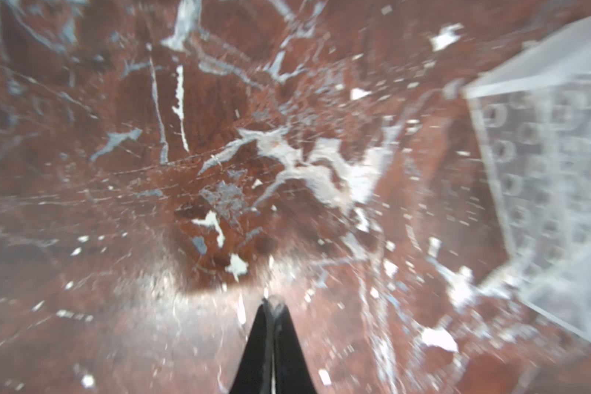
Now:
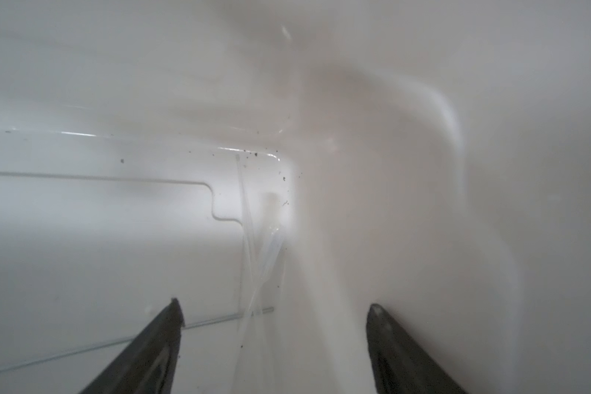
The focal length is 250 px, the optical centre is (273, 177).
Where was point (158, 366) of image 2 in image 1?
on the gripper
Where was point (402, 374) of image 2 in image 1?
on the gripper
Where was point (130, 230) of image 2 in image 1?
out of view
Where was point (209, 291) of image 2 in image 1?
out of view
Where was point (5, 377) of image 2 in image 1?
out of view
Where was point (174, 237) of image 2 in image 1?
out of view
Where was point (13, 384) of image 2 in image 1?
out of view
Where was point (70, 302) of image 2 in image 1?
out of view
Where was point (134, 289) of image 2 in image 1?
out of view
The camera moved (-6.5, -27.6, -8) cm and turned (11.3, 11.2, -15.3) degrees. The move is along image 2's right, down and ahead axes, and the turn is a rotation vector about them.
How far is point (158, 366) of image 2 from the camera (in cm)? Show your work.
Same point in image 1: it moves with the camera, so can't triangulate
Depth ≈ 7.8 cm
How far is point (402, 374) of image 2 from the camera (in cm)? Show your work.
Same point in image 1: it moves with the camera, so can't triangulate
Depth ≈ 6.9 cm
